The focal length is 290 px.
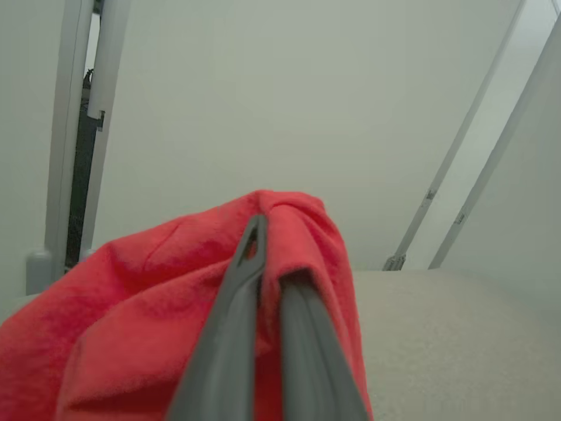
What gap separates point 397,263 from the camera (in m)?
1.22

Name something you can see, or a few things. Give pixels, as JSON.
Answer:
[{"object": "red cloth", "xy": [133, 316]}]

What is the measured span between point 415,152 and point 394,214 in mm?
235

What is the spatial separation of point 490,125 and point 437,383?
2.961 feet

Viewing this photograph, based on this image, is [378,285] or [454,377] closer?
[454,377]

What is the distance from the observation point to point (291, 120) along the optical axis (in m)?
0.64

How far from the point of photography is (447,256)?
3.361 ft

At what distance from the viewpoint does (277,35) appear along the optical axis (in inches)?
21.23

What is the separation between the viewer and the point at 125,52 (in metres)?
0.42

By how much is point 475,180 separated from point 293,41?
774 millimetres

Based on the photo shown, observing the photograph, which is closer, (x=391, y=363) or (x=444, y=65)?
(x=391, y=363)

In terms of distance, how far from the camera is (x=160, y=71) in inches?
18.19

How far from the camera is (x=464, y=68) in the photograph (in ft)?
2.95

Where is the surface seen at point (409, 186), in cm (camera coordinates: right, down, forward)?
(45.6, -8.6, 102.3)

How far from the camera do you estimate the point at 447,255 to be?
1029 millimetres

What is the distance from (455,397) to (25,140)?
0.67m

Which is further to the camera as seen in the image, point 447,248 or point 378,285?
point 447,248

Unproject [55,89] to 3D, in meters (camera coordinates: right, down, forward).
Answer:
(-0.330, -0.178, 0.397)
